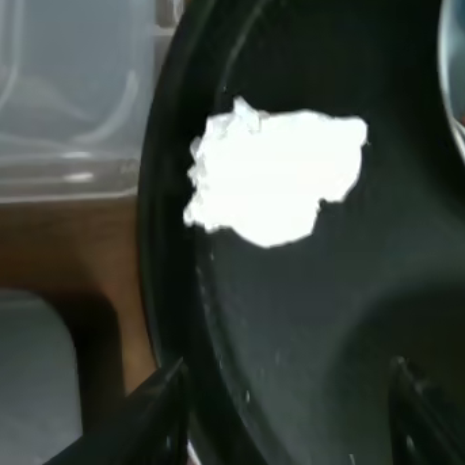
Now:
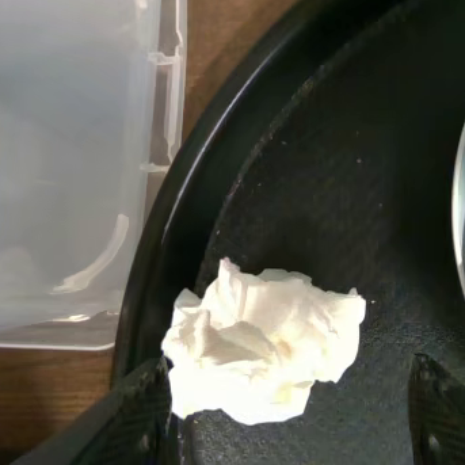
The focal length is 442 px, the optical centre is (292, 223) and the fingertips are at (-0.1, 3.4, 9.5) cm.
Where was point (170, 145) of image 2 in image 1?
[175, 4]
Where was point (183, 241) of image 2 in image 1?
[190, 99]
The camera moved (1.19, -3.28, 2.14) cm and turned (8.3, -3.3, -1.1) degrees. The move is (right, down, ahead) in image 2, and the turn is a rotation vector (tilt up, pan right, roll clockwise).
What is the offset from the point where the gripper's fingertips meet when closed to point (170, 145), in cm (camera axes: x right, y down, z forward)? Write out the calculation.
In image 1: (175, 4)
Lens distortion: small
Without the rotation = (175, 4) rotated by (-8.3, 3.3, 1.1) degrees = (211, 79)
Disparity in y = 79 - 145 = -66 px
Pixels from centre = 79 - 223 = -144 px
Depth = (focal length * move down - pixels from centre * move ahead) / disparity = (442 * (-3.28) - (-144) * 2.14) / (-66) = (-1449.76 - (-308.16)) / (-66) = -1141.6 / (-66) = 17.3 cm
Right of the camera = (x - centre x) * depth / focal length = (170 - 292) * 17.3 / 442 = -4.8 cm
Down from the camera = (y - centre y) * depth / focal length = (145 - 223) * 17.3 / 442 = -3.1 cm
Offset = (right, down, depth) - fingertips = (-4.8, -3.1, 17.3) - (-0.1, 3.4, 9.5) = (-4.7, -6.5, 7.8) cm
If I closed now, would that point be between the fingertips? no
